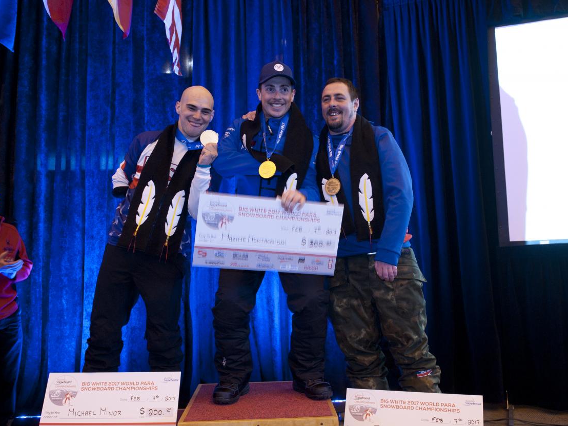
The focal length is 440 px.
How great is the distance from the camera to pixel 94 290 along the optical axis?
10.7ft

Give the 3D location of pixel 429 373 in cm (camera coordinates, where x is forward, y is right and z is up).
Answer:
(214, 71, -78)

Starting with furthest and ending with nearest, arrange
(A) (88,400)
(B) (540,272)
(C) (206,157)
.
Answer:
1. (B) (540,272)
2. (C) (206,157)
3. (A) (88,400)

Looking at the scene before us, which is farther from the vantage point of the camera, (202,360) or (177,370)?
(202,360)

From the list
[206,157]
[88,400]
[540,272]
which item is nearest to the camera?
[88,400]

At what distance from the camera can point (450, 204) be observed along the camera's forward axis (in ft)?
10.8

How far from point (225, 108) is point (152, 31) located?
34.8 inches

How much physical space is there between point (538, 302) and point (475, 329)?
0.47m

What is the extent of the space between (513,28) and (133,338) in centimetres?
356

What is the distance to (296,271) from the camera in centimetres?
215

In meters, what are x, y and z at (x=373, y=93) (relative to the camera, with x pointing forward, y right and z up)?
(3.39, 0.69, 0.92)

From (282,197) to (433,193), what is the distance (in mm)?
1648

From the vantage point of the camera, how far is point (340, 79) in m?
2.47

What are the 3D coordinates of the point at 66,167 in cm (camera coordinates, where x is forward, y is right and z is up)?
(335, -165, 34)

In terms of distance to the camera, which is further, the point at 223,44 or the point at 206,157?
the point at 223,44

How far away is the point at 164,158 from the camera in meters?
2.43

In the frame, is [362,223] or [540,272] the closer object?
[362,223]

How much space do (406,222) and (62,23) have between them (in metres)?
2.58

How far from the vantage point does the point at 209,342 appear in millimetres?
3241

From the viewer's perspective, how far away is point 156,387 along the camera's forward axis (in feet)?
6.21

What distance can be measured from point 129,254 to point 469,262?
7.59ft

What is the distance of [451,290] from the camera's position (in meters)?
3.21

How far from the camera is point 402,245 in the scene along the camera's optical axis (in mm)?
2243
